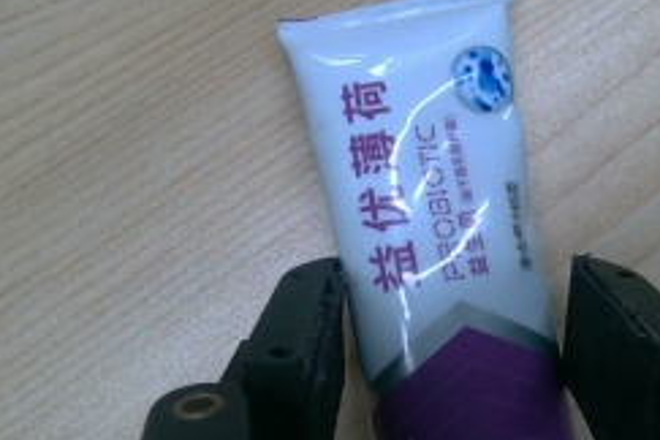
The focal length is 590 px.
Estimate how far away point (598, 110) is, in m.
0.118
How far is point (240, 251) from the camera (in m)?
0.118
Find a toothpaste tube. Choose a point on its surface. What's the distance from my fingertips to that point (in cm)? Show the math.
Where the fingertips would meet: at (447, 305), depth ≈ 11.2 cm
Toothpaste tube: at (400, 61), depth ≈ 10.6 cm
Forward = object depth - fingertip depth = 10.6 - 11.2 = -0.6 cm
Right of the fingertips ≈ -0.9 cm
Down from the fingertips ≈ -4.4 cm
Total distance = √(forward² + right² + down²) = √((-0.6)² + (-0.9)² + (-4.4)²) = 4.5 cm
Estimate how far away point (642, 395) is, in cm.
7.2
